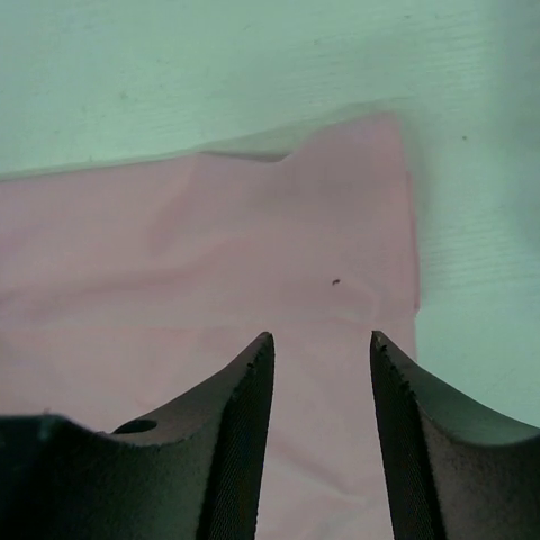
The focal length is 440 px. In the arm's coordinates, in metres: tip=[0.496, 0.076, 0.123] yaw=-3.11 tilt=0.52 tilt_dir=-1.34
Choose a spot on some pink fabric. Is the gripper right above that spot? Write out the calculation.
Pink fabric: pixel (114, 284)
Going straight down, the gripper lands at: (346, 242)
Offset right in the picture ≈ -0.139 m
Offset up in the picture ≈ -0.028 m
Picture right, in the arm's axes = (cos(yaw), sin(yaw)) = (cos(-3.11), sin(-3.11)) = (-1.000, -0.032)
Picture up, in the arm's axes = (-sin(yaw), cos(yaw)) = (0.032, -1.000)
Move = offset right × picture right + offset up × picture up = -0.139 × (-1.000, -0.032) + (-0.028) × (0.032, -1.000) = (0.138, 0.032) m
New position = tip + move = (0.496, 0.076) + (0.138, 0.032) = (0.634, 0.108) m
Distance to move = √(0.138² + 0.032²) = 0.142 m
Lined up (within 0.02 m)? 0.142 ≥ 0.02, so no
